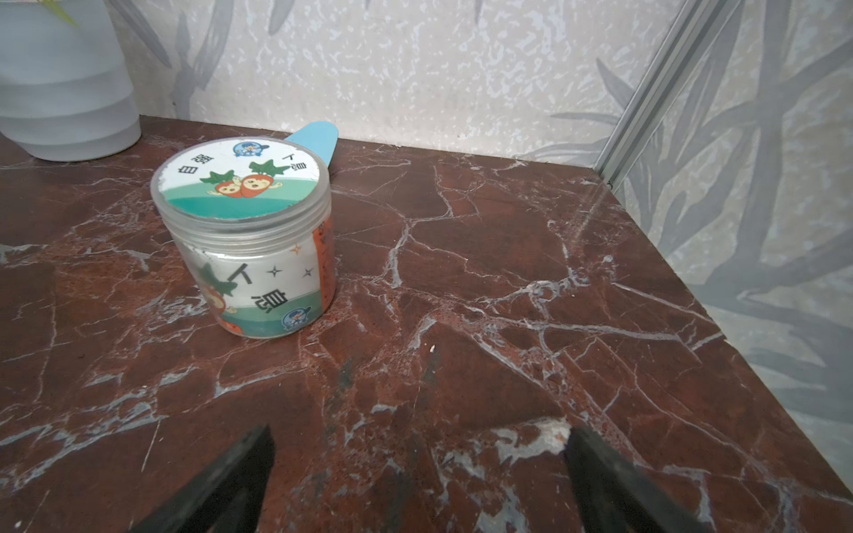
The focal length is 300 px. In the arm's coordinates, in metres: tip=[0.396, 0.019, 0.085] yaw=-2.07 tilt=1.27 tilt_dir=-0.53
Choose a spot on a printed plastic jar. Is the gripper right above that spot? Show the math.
Printed plastic jar: at (249, 240)
Where the gripper would land: (394, 498)
Gap right in the picture ≈ -0.076 m
Gap up in the picture ≈ 0.077 m
Picture right, in the arm's axes = (cos(yaw), sin(yaw)) = (cos(-2.07), sin(-2.07)) = (-0.479, -0.878)
Picture up, in the arm's axes = (-sin(yaw), cos(yaw)) = (0.878, -0.479)
Move = gap right * picture right + gap up * picture up = -0.076 * (-0.479, -0.878) + 0.077 * (0.878, -0.479) = (0.104, 0.030) m
Target = tip + move = (0.396, 0.019) + (0.104, 0.030) = (0.500, 0.049) m
Distance to move = sqrt(0.104^2 + 0.030^2) = 0.108 m
Lined up (within 0.02 m)? 0.108 >= 0.02, so no
